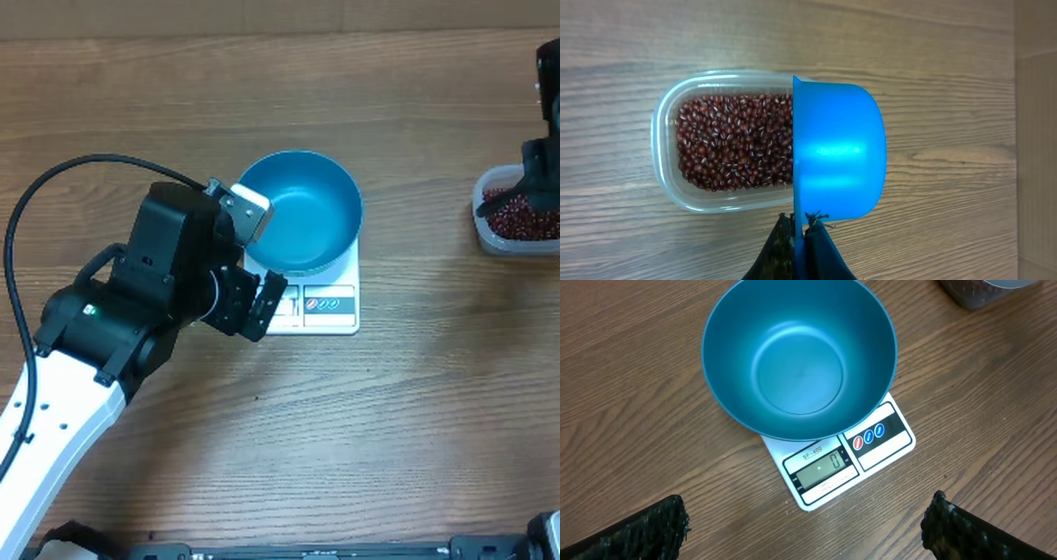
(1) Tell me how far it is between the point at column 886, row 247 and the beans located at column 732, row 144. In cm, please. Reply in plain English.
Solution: Straight-line distance, the point at column 886, row 247 to the beans located at column 732, row 144: 27.3 cm.
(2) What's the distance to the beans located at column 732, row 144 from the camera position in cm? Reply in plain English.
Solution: The distance from the camera to the beans located at column 732, row 144 is 23.4 cm.
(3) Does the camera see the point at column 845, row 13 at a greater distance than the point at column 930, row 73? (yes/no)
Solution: No
